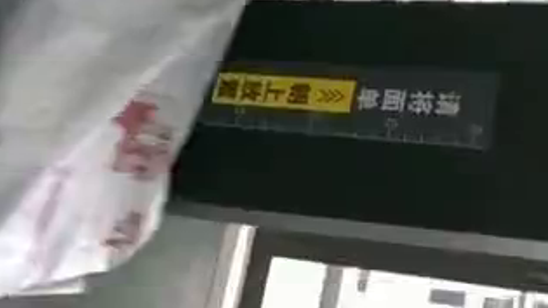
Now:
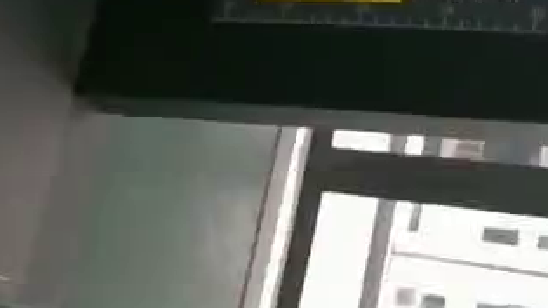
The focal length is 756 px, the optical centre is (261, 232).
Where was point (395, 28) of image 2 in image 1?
[342, 138]
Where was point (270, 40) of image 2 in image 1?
[224, 143]
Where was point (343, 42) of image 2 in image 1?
[294, 148]
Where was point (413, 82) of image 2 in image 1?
[360, 190]
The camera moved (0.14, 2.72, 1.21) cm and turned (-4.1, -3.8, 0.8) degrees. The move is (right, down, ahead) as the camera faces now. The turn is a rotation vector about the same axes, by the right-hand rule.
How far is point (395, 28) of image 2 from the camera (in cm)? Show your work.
Same point in image 1: (342, 138)
Lens distortion: small
With the camera's turn undone = (342, 138) rotated by (4.1, 3.8, -0.8) degrees = (393, 80)
Disparity in y = 80 - 28 = 52 px
Pixels from centre = 80 - 232 = -152 px
Depth = (focal length * move down - pixels from centre * move ahead) / disparity = (756 * 2.72 - (-152) * 1.21) / 52 = (2056.32 - (-183.92)) / 52 = 2240.24 / 52 = 43.1 cm
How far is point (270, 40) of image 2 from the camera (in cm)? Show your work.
Same point in image 1: (224, 143)
Lens distortion: small
With the camera's turn undone = (224, 143) rotated by (4.1, 3.8, -0.8) degrees = (272, 88)
Disparity in y = 88 - 40 = 48 px
Pixels from centre = 88 - 232 = -144 px
Depth = (focal length * move down - pixels from centre * move ahead) / disparity = (756 * 2.72 - (-144) * 1.21) / 48 = (2056.32 - (-174.24)) / 48 = 2230.56 / 48 = 46.5 cm
